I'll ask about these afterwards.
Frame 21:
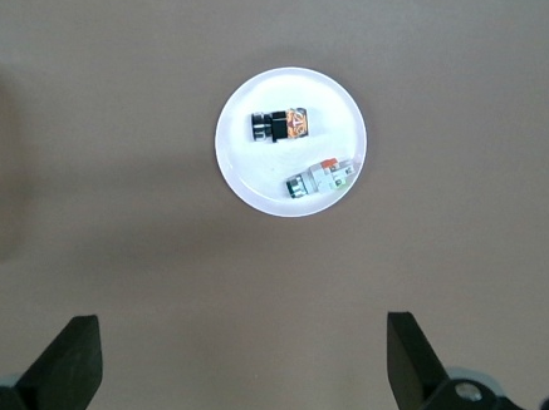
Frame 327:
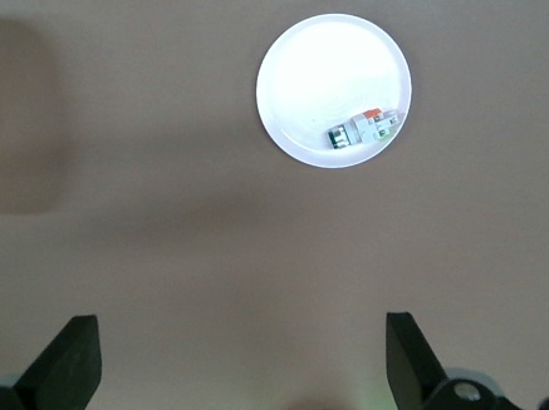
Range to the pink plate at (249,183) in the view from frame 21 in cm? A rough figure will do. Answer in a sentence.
The pink plate at (249,183) in the view from frame 21 is at a depth of 61 cm.
